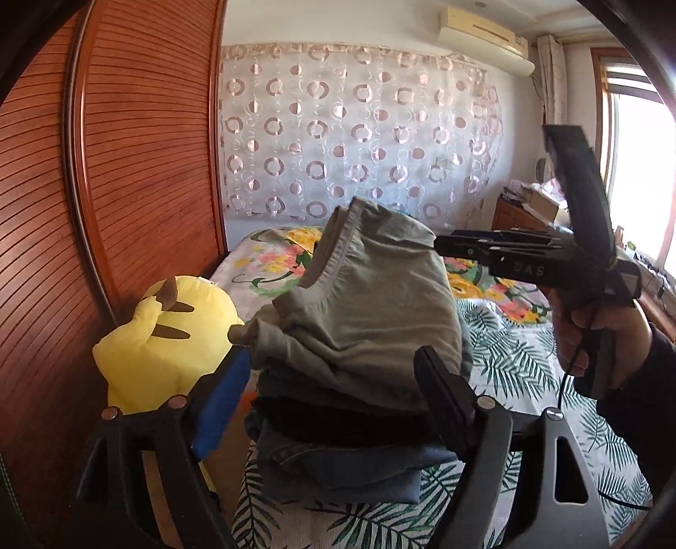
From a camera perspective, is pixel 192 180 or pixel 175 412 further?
pixel 192 180

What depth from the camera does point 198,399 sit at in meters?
0.079

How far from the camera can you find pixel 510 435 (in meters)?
0.052

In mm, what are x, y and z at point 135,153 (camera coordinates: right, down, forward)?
(-517, -347, 478)

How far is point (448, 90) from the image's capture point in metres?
1.421

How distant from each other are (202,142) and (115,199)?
1.666 ft

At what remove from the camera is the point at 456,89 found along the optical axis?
1.408m

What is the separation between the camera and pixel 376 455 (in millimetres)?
148

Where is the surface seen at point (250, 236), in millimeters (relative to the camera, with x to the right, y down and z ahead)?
(-393, -238, 1209)

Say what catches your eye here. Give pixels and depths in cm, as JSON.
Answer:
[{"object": "yellow plush toy", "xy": [165, 338], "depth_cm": 39.4}, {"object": "fern-print sheet", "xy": [520, 359], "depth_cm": 33.0}, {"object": "dark garment", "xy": [338, 418], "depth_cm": 15.6}, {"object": "circle-patterned curtain", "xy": [359, 148], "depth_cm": 172.5}, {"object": "wooden wardrobe door", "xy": [127, 169], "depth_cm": 46.4}]

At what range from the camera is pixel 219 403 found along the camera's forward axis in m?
0.086

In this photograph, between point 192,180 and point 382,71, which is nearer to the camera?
point 192,180

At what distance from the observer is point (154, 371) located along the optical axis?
325 mm

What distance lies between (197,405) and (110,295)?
0.612m

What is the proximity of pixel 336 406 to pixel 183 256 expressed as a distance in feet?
2.806

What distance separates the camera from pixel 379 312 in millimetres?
175

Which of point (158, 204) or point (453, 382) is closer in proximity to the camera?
point (453, 382)

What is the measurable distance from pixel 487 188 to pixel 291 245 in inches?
68.52
